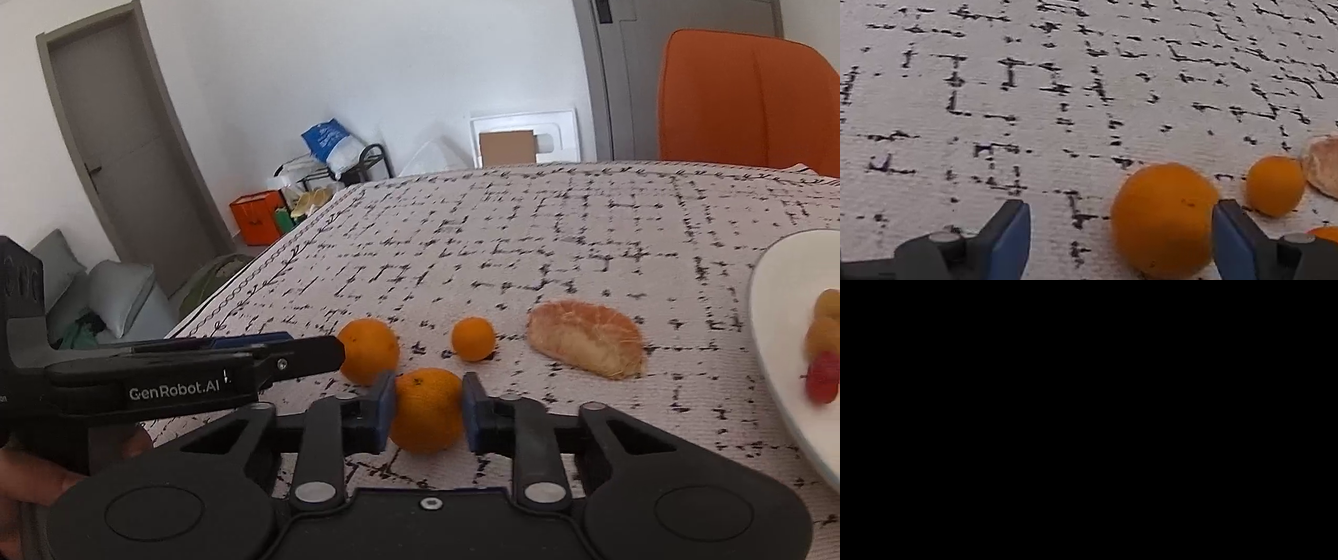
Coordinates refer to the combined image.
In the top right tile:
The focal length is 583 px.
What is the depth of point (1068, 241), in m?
0.189
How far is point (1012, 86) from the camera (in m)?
0.248
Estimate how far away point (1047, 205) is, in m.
0.198
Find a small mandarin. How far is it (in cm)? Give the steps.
Position in the image: (1275, 184)
Opposite edges: (1264, 214), (1285, 156)
Size in pixels = √((1285 − 1264)² + (214 − 156)²) = 62 px
Actual size ≈ 2.5 cm
Depth = focal length × actual size / size in pixels = 583 × 2.5 / 62 = 23.5 cm
